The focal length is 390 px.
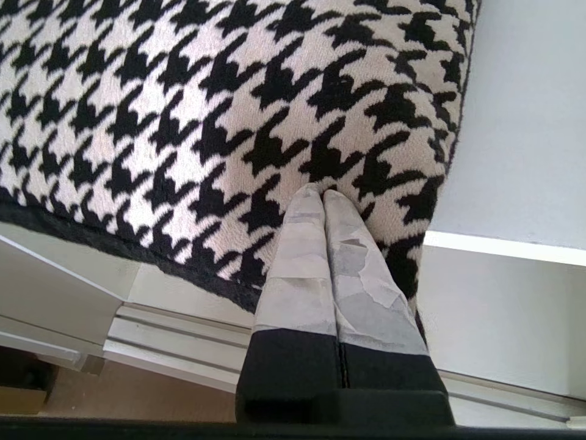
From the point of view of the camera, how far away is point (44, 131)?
195 millimetres

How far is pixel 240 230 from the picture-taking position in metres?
0.167

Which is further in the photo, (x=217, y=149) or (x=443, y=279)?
(x=443, y=279)

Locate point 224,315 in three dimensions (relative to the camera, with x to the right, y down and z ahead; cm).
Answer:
(-11.9, 16.3, 67.3)

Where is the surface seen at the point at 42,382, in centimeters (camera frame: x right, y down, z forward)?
(-47.4, 30.6, 72.3)

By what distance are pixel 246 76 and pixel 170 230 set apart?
76mm

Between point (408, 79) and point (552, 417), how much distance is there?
1.883 feet

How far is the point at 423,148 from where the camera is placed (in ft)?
0.480

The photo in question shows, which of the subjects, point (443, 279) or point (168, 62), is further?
point (443, 279)

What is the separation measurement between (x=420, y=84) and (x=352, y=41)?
32mm

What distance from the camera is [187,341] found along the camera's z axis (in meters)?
0.669

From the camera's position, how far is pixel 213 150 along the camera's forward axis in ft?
0.559

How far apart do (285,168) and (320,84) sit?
3.6 centimetres

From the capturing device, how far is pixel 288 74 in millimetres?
162

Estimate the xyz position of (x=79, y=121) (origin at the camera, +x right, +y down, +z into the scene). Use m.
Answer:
(-0.104, -0.048, 0.188)

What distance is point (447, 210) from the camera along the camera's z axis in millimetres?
193

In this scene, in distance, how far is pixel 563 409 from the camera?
52.6cm

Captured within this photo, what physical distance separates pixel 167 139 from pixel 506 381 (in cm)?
57.8

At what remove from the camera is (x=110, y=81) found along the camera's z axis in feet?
0.600

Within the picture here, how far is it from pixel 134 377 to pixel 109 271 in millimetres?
212
